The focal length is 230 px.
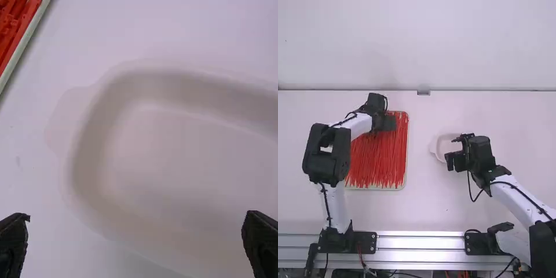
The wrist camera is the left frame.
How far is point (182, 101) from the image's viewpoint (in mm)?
210

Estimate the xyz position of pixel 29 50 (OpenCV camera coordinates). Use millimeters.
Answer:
(-131, -106, 269)

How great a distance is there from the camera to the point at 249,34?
0.236m

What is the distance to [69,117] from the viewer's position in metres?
0.187

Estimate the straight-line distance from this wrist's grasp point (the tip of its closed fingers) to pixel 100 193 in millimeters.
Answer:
107

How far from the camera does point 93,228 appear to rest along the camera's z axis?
6.57 inches

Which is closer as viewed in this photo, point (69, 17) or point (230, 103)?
point (230, 103)

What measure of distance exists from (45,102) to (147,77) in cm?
11.8

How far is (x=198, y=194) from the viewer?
0.188 meters

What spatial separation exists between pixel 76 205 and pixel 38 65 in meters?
0.179

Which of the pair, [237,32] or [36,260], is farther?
[237,32]

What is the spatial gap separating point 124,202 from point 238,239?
0.094m

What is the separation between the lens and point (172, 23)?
0.254 metres

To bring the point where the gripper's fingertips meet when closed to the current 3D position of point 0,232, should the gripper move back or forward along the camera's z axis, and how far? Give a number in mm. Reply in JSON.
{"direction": "back", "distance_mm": 18}

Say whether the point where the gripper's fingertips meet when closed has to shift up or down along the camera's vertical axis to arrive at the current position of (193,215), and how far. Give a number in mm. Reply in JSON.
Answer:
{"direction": "down", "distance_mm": 26}

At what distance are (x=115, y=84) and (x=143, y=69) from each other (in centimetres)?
2.7

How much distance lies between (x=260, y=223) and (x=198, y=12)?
244 mm

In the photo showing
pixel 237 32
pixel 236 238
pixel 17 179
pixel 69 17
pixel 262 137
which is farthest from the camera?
pixel 69 17

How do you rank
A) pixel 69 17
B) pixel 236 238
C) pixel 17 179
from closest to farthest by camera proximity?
pixel 236 238
pixel 17 179
pixel 69 17

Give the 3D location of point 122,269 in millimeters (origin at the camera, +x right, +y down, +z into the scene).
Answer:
(-13, 105, 181)

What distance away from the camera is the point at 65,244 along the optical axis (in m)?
0.193

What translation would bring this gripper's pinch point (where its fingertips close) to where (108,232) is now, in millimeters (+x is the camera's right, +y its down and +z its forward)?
(-22, 34, 75)

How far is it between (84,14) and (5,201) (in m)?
0.230

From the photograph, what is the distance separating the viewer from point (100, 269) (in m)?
0.183

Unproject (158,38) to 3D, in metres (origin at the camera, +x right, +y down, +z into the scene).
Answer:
(0.022, -0.111, 0.250)

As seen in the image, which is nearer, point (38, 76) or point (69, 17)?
point (38, 76)

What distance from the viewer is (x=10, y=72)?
0.831ft
